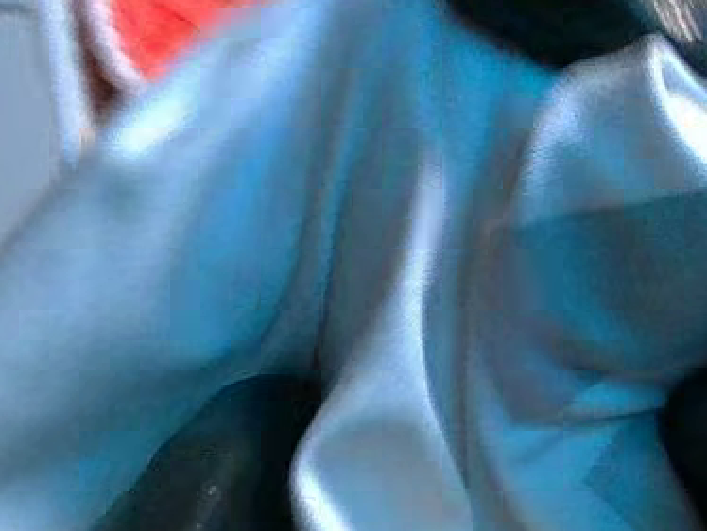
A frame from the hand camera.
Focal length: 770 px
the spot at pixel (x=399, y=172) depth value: 3.4 inches
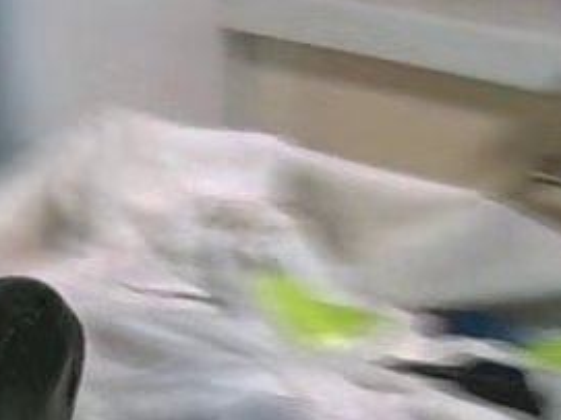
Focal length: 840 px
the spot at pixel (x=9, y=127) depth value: 18.0 inches
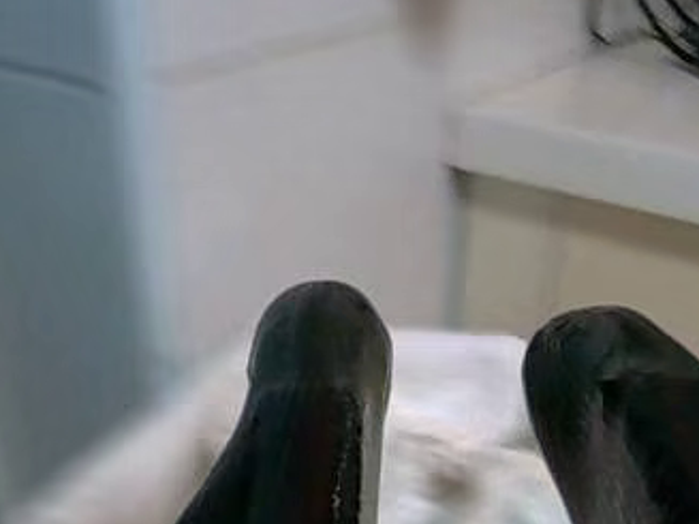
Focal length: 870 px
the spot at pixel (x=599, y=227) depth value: 17.8 inches
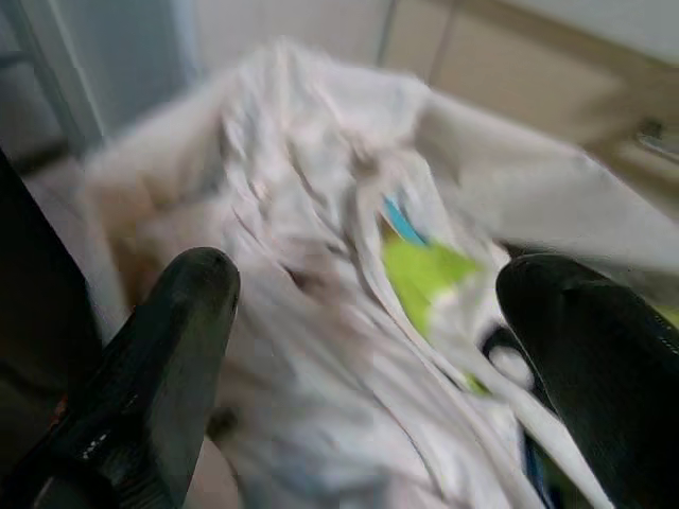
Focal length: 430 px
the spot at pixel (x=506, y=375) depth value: 8.2 inches
